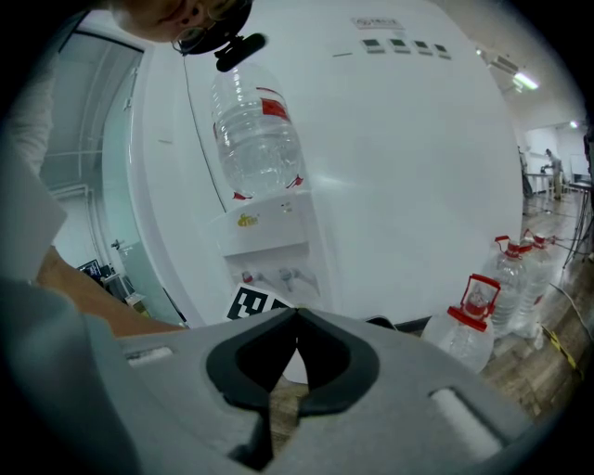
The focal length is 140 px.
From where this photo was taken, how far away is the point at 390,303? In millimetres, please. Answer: roughly 579 mm
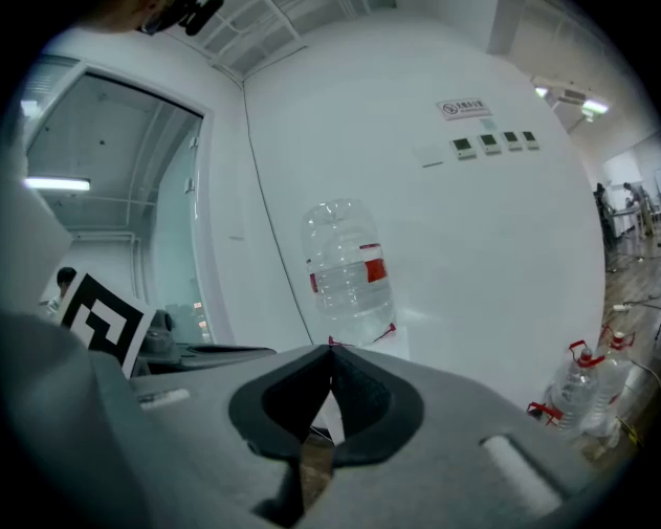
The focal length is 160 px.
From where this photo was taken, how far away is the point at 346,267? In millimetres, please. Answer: roughly 422 mm
